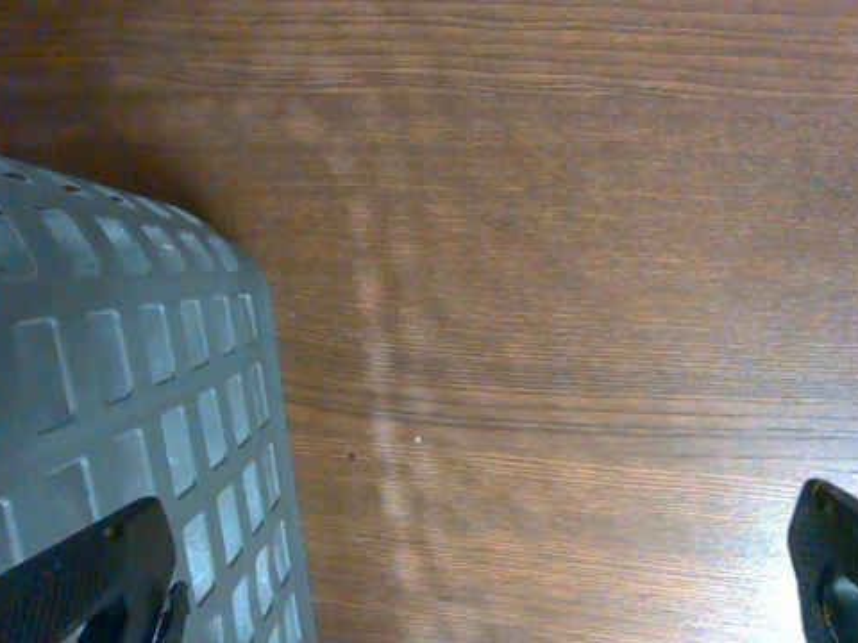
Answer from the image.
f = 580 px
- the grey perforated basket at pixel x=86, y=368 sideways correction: 0.099 metres to the left
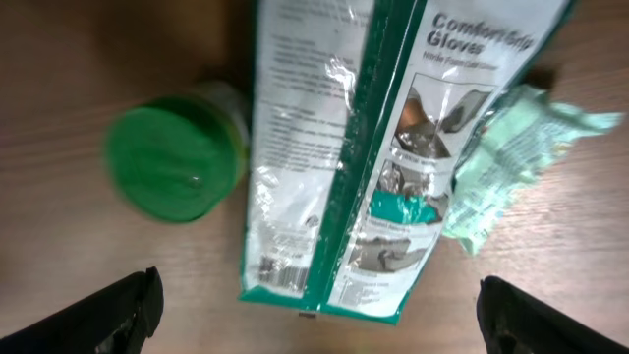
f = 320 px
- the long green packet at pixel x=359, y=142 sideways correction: 0.026 metres to the right
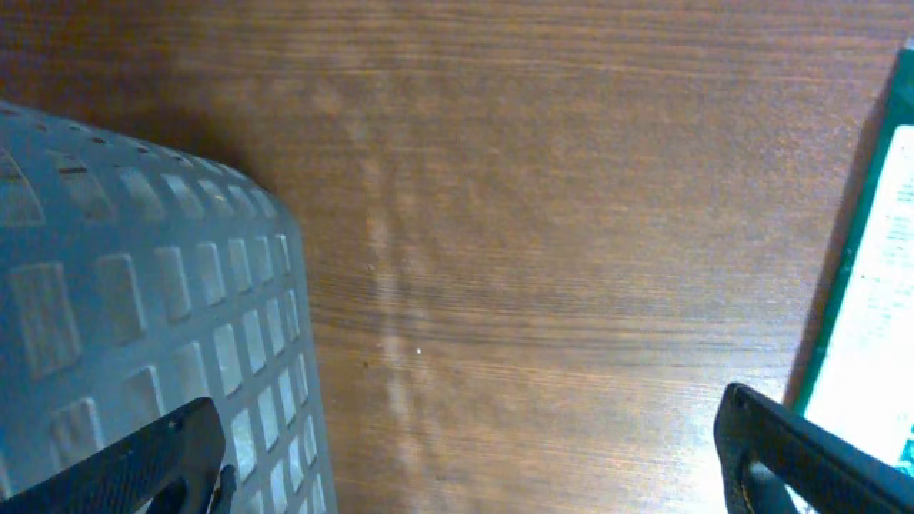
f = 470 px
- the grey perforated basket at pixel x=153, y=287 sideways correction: 0.100 metres to the left
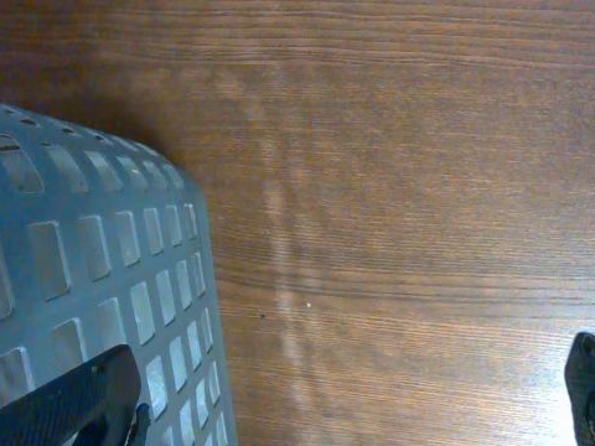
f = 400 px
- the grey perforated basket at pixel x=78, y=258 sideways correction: 0.099 metres to the left
